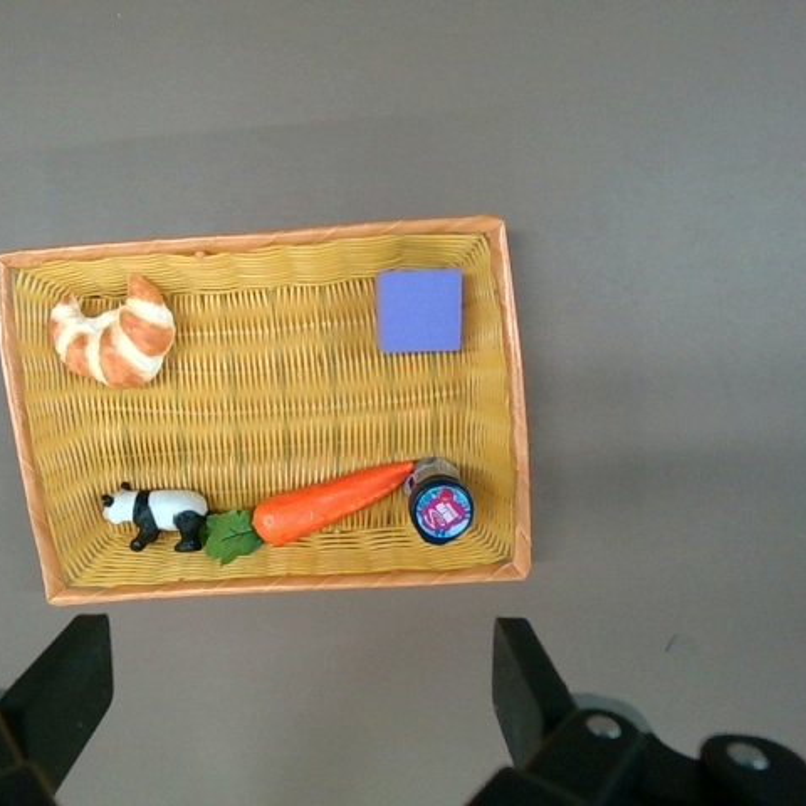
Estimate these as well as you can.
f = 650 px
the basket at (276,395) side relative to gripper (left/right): left
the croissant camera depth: 20.0 inches
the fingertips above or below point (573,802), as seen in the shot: above
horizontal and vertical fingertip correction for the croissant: left by 6.5 inches, then up by 3.2 inches
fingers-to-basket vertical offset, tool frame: up by 1.6 inches
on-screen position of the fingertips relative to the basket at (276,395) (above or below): below
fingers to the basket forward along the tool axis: 15.7 inches
